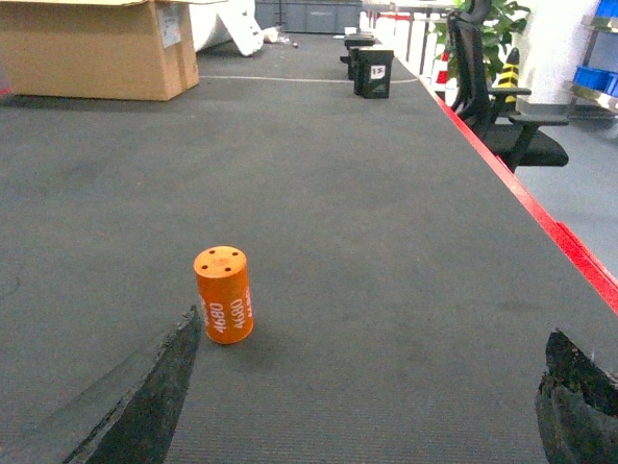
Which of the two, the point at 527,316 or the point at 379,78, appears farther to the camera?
the point at 379,78

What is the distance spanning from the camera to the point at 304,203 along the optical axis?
647 millimetres

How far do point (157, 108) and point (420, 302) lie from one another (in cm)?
93.1

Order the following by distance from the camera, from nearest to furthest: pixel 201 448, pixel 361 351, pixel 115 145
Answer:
pixel 201 448 → pixel 361 351 → pixel 115 145

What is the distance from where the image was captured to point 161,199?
2.136 ft

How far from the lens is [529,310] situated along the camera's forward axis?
1.430 feet

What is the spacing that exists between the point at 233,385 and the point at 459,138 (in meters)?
0.791

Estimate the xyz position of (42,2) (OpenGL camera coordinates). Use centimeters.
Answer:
(-63.0, 54.3, -100.4)

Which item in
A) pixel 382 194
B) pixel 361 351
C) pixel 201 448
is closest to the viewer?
pixel 201 448

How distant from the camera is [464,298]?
451 millimetres

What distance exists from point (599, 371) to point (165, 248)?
0.509m

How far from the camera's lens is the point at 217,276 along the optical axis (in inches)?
13.74

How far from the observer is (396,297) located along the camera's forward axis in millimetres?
451

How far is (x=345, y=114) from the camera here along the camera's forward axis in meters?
1.090

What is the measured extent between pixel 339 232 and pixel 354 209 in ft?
0.243

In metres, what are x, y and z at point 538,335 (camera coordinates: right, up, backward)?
(0.225, -0.102, -0.404)

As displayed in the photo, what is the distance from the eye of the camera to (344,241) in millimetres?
550

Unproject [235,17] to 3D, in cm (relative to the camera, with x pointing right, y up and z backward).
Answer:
(-32.5, 94.5, -184.8)

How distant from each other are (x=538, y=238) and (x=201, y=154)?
606 millimetres

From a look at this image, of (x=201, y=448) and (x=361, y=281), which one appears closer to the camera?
(x=201, y=448)

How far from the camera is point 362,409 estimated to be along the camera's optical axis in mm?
334

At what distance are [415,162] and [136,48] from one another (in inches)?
31.34

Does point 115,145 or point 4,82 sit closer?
point 115,145
